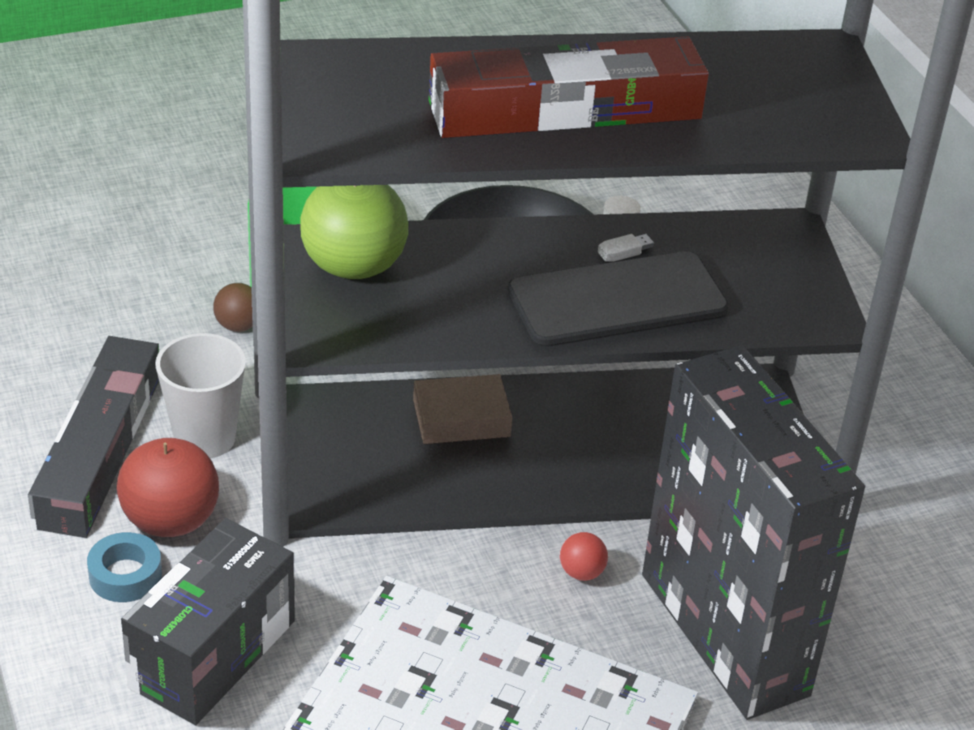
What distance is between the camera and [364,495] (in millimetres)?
1520

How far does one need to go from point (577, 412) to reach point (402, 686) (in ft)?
1.079

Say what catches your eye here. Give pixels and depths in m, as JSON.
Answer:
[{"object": "USB stick", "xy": [624, 246], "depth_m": 1.491}]

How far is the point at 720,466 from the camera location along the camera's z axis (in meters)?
1.320

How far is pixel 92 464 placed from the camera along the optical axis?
148.6 centimetres

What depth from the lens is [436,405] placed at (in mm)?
1570

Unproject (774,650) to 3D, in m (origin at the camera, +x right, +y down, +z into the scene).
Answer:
(0.199, 0.198, 1.339)

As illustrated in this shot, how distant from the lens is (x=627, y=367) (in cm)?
166.6

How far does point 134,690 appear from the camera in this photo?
1.370 meters

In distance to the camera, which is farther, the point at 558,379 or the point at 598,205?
the point at 598,205

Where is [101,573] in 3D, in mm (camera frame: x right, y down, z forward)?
(-284, 154, 1429)

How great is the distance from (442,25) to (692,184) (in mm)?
367

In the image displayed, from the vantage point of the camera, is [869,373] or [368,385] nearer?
[869,373]

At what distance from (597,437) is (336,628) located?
0.951 feet

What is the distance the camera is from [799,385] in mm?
1661

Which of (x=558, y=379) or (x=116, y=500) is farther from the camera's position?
(x=558, y=379)

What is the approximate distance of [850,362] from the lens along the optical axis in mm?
1688

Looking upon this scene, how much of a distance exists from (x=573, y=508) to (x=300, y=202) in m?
0.392
